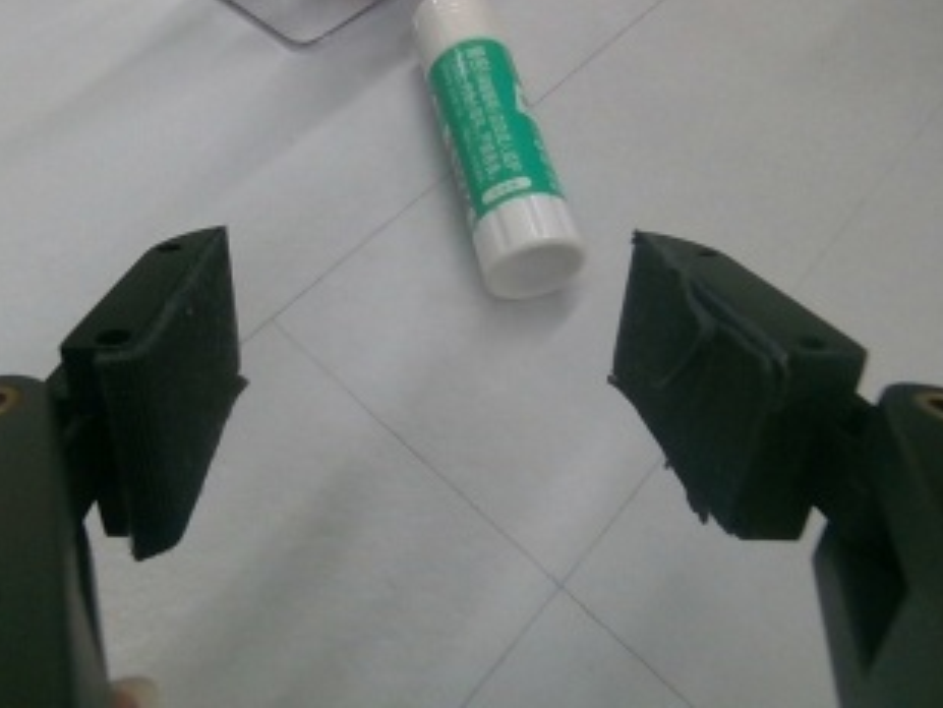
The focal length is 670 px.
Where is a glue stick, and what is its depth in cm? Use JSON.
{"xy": [526, 239], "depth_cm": 15.3}
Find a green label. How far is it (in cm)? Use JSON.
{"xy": [489, 126], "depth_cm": 16.9}
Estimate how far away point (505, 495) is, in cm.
14.9
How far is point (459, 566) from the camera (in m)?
0.14
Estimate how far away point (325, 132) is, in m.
0.20
